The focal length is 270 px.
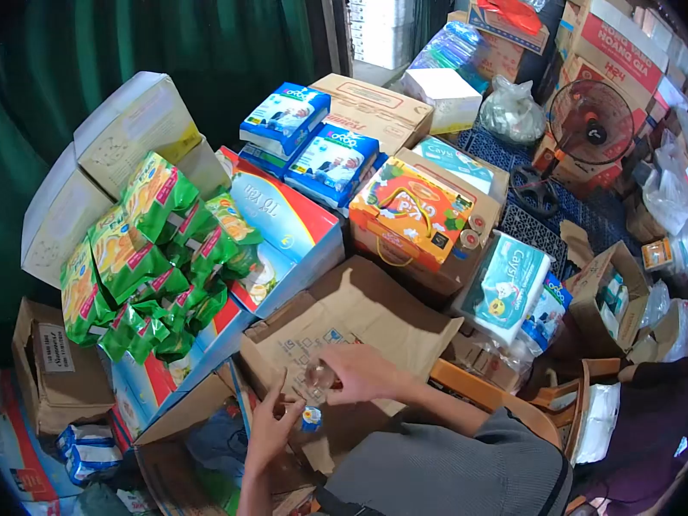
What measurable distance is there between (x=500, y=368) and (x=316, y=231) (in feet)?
2.23

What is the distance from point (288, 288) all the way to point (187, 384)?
34.7 centimetres

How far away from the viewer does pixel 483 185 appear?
753 mm

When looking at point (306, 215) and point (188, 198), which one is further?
point (306, 215)

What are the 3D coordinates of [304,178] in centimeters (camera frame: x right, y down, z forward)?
(-10.1, -20.3, 65.3)

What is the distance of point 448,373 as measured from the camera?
494 millimetres

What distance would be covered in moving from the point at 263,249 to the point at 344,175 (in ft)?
0.87

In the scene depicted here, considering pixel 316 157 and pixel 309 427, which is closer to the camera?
pixel 309 427

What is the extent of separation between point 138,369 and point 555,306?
1164mm

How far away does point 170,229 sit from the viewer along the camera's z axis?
0.33 meters

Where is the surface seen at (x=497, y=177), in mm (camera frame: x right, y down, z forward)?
(615, -323, 894)

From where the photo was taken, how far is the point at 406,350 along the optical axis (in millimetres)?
593

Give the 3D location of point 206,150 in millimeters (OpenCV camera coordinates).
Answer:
(-321, -249, 519)

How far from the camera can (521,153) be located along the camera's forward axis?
1.41 metres

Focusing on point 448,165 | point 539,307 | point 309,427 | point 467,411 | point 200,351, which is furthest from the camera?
point 448,165

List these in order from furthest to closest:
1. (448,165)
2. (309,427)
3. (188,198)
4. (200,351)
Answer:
1. (448,165)
2. (200,351)
3. (309,427)
4. (188,198)

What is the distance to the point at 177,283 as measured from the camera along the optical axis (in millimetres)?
368

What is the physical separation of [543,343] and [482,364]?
0.650 feet

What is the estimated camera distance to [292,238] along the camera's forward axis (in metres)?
0.59

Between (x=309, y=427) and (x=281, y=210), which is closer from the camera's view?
(x=309, y=427)

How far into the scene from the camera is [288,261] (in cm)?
56.6

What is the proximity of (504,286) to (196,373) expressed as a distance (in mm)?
808

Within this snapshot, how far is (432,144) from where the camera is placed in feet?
2.76
